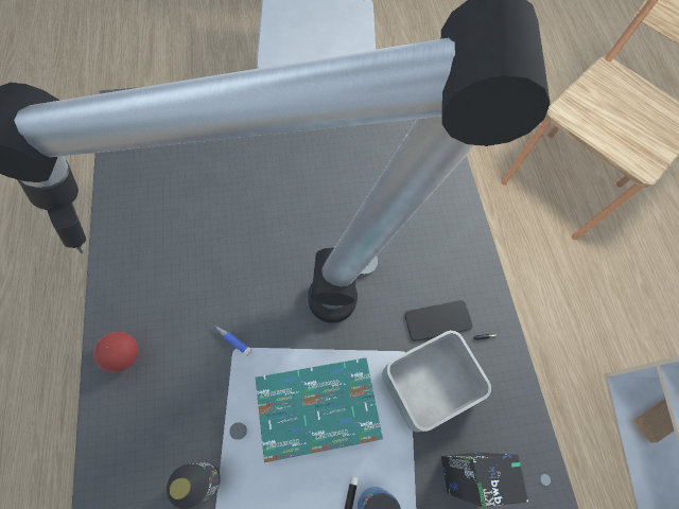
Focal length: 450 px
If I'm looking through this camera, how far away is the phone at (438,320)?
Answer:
Approximately 101.1 cm
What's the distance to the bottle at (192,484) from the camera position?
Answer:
Approximately 74.5 cm
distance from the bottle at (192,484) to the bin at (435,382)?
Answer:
Approximately 51.4 cm
